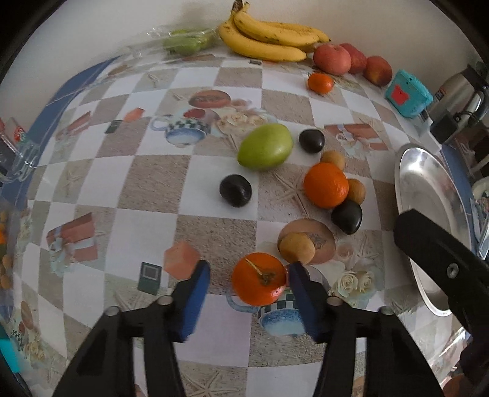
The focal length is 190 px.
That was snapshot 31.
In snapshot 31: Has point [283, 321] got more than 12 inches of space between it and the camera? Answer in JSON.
{"answer": false}

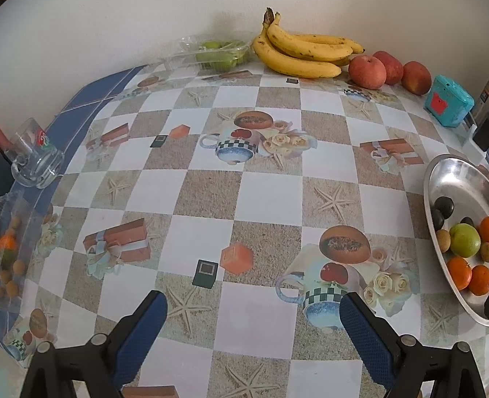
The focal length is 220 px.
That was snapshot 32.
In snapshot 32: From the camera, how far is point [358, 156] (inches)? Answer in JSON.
{"answer_in": 10.0}

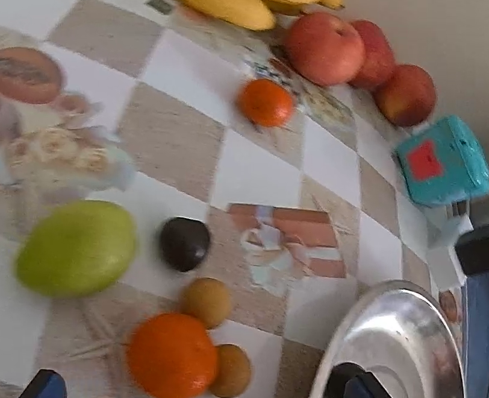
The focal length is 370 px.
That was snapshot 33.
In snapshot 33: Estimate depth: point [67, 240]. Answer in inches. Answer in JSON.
{"answer_in": 5.1}

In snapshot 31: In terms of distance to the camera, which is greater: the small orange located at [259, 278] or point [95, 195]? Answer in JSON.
{"answer": "point [95, 195]"}

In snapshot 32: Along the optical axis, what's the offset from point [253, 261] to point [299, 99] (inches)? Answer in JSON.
{"answer_in": 4.8}

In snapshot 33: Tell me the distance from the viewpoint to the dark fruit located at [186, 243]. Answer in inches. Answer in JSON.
{"answer_in": 7.0}

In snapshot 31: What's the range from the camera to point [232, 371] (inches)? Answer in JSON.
{"answer_in": 4.4}

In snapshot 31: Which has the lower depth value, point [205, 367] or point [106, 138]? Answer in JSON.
{"answer": "point [205, 367]"}

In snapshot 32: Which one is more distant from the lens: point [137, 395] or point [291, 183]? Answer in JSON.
{"answer": "point [291, 183]"}

